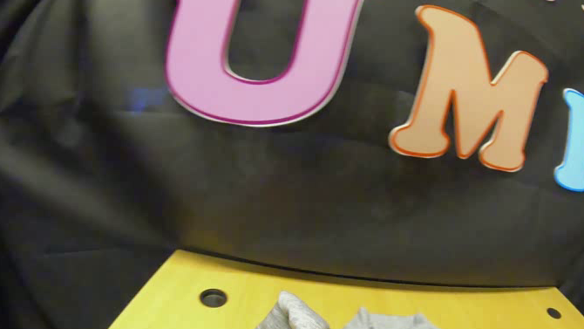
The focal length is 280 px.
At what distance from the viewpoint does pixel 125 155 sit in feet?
1.45

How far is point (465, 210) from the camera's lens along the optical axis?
0.44 meters

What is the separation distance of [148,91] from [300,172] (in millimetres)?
299

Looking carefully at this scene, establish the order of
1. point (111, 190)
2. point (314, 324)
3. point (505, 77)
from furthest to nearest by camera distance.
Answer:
point (111, 190)
point (505, 77)
point (314, 324)

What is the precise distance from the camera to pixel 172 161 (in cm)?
44.6

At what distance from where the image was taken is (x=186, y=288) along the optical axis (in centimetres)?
43.0

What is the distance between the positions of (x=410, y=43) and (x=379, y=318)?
20.60 inches

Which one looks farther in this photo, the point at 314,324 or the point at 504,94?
the point at 504,94

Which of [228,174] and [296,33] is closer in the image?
[296,33]

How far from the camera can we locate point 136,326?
1.024 ft

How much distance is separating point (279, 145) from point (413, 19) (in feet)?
1.04

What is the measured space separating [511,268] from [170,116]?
80.7 cm

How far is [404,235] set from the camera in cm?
46.3

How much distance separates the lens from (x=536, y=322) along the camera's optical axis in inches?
13.59

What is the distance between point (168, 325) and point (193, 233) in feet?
0.69

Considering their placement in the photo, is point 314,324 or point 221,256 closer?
point 314,324

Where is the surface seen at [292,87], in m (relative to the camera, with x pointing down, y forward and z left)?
(-0.129, 0.399, 0.001)

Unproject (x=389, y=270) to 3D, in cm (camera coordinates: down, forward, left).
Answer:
(23.2, 48.7, -19.2)

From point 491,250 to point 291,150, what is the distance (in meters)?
0.48

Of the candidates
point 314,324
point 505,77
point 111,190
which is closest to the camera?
point 314,324

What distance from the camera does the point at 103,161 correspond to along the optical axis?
44.3 centimetres

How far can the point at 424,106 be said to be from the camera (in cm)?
39.4

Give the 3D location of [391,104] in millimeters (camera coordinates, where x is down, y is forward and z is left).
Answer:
(-109, 399, -148)
